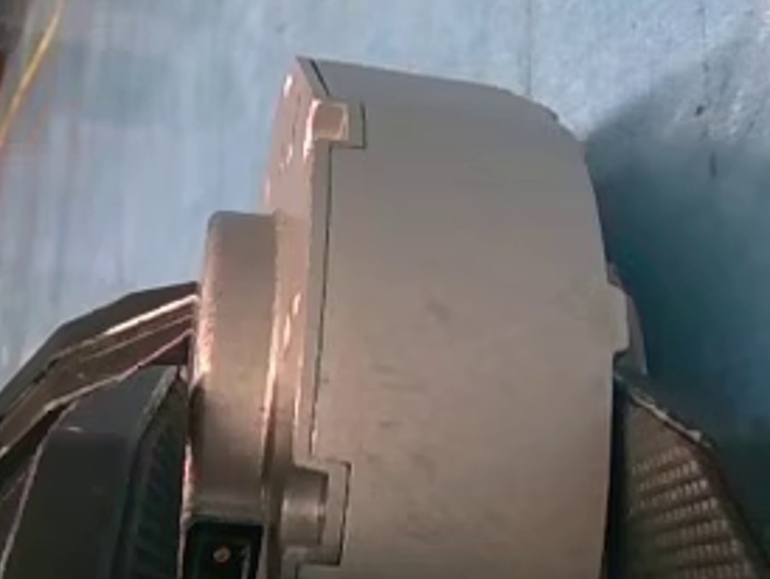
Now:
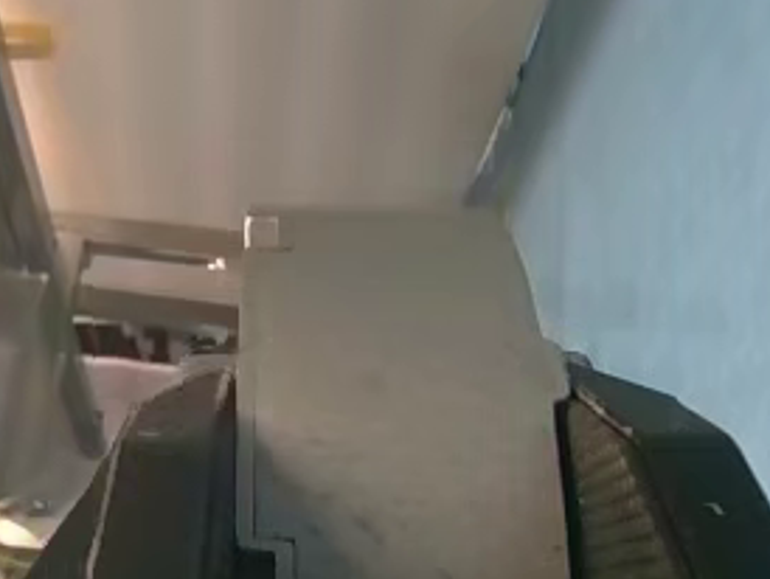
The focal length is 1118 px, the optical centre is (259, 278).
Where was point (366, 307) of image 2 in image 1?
moved
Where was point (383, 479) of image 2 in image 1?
moved
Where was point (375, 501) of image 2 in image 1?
moved
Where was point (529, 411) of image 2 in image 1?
on the gripper
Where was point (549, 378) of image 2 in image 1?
on the gripper
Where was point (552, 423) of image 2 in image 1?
on the gripper
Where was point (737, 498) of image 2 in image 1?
on the gripper
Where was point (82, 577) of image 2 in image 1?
on the gripper
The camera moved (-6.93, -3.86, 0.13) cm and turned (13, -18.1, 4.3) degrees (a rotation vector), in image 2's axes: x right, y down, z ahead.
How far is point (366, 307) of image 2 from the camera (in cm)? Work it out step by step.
Same point in image 1: it moved, so can't triangulate
Depth ~ 9.3 cm
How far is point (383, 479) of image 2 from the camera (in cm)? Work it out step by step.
Same point in image 1: it moved, so can't triangulate
Depth ~ 8.2 cm
